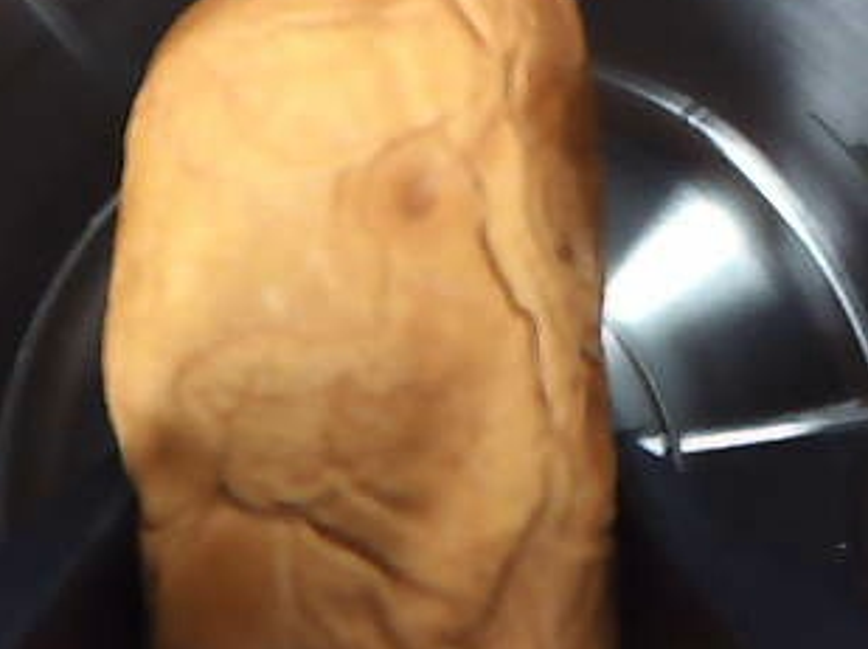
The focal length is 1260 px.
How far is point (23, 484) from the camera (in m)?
0.169
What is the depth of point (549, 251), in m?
0.110
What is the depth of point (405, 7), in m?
0.113
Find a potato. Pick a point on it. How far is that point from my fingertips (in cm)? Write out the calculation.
Where the fingertips would meet: pixel (383, 482), depth ≈ 12.3 cm
Potato: pixel (366, 383), depth ≈ 10.6 cm
Forward = object depth - fingertip depth = 10.6 - 12.3 = -1.7 cm
Right of the fingertips ≈ -0.2 cm
Down from the fingertips ≈ -1.2 cm
Distance = sqrt(forward^2 + right^2 + down^2) = sqrt((-1.7)^2 + (-0.2)^2 + (-1.2)^2) = 2.1 cm
